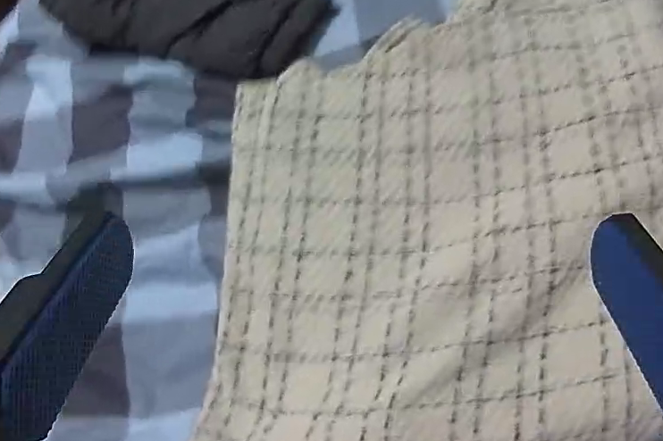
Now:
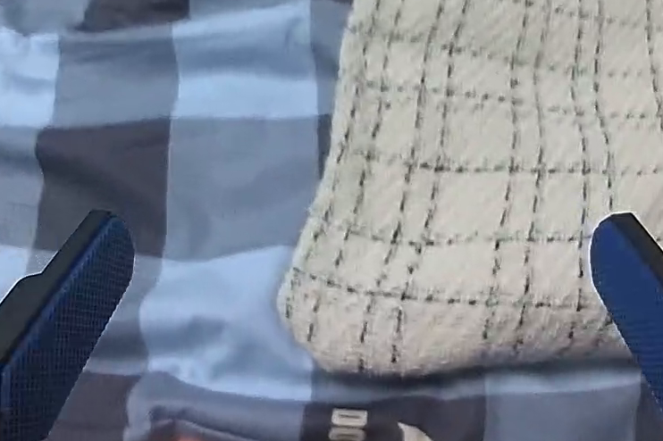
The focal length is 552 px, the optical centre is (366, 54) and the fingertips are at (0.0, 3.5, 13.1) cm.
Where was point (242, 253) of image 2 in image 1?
[174, 413]
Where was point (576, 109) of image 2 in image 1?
[398, 290]
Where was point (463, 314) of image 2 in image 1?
out of view
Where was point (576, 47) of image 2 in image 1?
[404, 231]
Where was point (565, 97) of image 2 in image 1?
[393, 279]
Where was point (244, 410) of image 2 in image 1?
out of view
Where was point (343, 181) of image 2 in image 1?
[224, 367]
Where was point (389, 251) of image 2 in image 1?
[258, 415]
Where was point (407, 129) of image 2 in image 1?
[265, 328]
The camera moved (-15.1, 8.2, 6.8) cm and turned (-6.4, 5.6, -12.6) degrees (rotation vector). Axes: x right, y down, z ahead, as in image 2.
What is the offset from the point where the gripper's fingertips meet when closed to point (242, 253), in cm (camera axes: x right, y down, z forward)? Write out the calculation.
In image 1: (174, 413)
Lens distortion: too large to triangulate
Depth: about 24.4 cm
Right of the camera: about -5.8 cm
Down from the camera: about 9.4 cm
Offset = (right, down, depth) - fingertips = (-5.8, 9.4, 24.4) - (0.0, 3.5, 13.1) = (-5.8, 5.9, 11.3) cm
If I closed now, would that point be between the fingertips? no
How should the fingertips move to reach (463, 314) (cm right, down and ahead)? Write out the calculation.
In image 1: out of view, so can't triangulate
Depth: about 20.0 cm
Right of the camera: about 3.9 cm
Down from the camera: about 10.4 cm
Offset = (right, down, depth) - fingertips = (3.9, 10.4, 20.0) - (0.0, 3.5, 13.1) = (3.9, 6.9, 6.9) cm
If I closed now, would that point be between the fingertips? no
